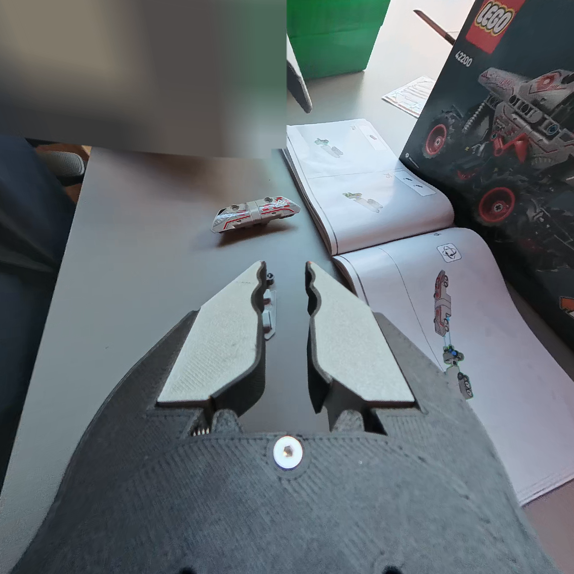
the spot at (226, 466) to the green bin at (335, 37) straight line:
18.6in
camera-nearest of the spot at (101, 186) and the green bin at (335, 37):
the spot at (101, 186)
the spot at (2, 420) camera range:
6.2in
